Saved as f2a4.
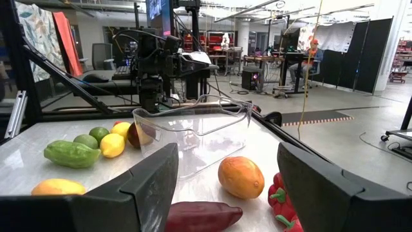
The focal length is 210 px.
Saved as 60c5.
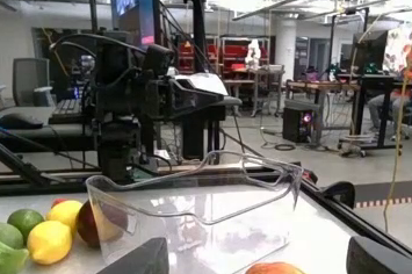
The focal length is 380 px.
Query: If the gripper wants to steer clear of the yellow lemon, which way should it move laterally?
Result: right
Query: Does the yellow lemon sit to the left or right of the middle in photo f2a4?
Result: left
